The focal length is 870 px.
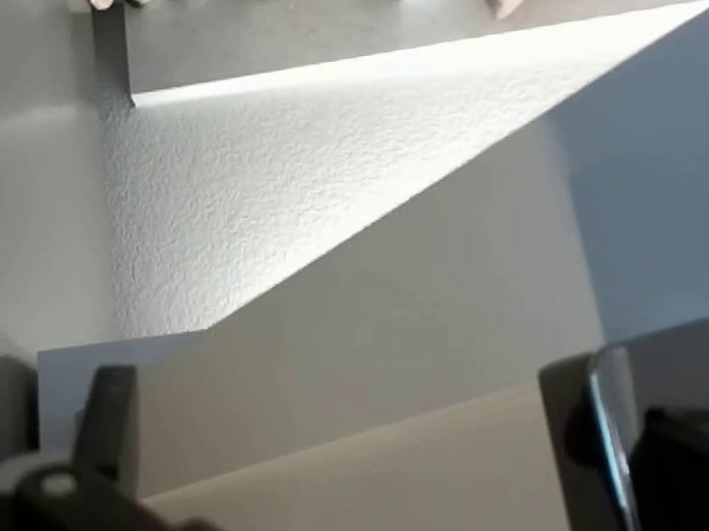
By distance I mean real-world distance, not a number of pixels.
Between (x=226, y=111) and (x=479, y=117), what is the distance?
0.241 m

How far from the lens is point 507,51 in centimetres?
88.5

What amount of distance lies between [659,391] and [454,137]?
28.51 inches

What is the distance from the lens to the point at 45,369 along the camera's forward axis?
0.476 meters

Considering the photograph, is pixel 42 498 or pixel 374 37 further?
pixel 374 37

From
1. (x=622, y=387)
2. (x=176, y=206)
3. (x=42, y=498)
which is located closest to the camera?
(x=42, y=498)

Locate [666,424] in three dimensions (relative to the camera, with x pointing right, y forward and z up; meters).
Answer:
(0.048, 0.148, -0.025)

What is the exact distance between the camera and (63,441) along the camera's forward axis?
45.9 centimetres

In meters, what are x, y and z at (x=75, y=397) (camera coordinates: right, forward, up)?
(-0.155, 0.468, -0.074)

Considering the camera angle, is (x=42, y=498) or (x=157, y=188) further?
(x=157, y=188)

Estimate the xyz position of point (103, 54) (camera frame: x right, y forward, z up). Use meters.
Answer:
(-0.257, 0.875, 0.217)

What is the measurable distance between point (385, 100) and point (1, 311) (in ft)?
1.622

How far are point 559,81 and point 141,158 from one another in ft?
1.328

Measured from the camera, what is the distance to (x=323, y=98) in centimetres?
86.9

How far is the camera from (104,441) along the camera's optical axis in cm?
12.4

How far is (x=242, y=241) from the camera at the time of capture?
825 mm

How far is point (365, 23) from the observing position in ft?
2.882

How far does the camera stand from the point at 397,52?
0.870 m

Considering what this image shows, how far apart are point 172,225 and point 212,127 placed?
10.8cm

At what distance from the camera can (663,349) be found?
0.154 meters

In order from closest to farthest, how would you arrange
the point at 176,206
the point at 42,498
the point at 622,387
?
the point at 42,498 → the point at 622,387 → the point at 176,206

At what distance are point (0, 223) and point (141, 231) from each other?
339mm
